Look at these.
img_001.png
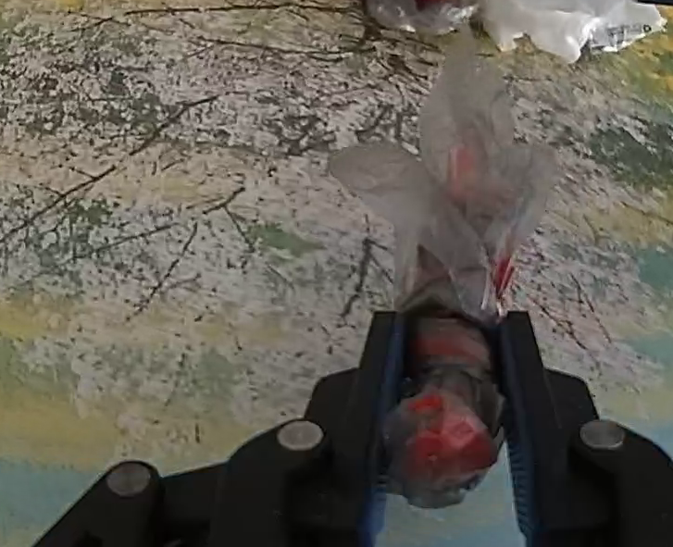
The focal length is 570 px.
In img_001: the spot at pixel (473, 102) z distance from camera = 15.9 cm
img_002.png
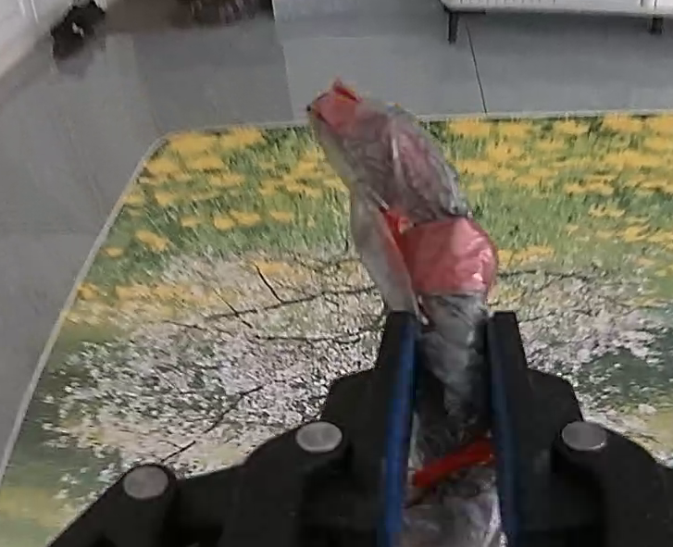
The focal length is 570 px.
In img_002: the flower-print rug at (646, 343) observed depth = 26.8 cm
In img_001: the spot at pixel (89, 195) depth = 15.5 cm
